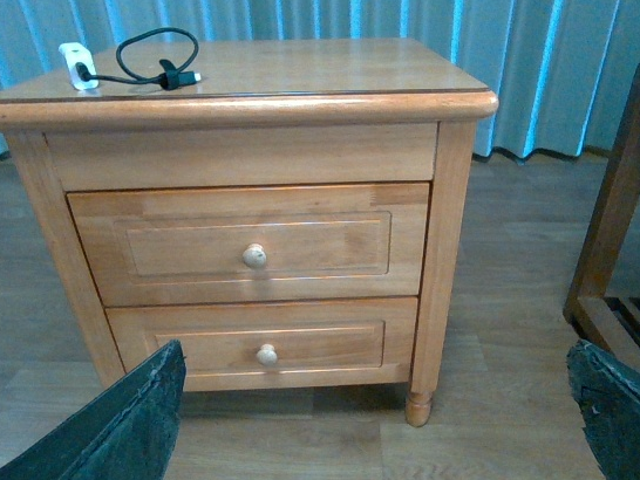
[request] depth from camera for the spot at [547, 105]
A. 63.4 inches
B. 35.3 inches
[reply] A
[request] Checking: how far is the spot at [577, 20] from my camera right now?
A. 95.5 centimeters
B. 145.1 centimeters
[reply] B
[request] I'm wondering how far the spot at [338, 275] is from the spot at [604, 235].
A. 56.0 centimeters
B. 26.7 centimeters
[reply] A
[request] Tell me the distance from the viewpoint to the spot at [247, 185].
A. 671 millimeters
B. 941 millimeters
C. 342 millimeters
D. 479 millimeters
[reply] D
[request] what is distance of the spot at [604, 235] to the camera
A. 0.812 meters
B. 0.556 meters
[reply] A
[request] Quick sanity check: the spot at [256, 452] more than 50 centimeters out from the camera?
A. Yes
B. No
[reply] A
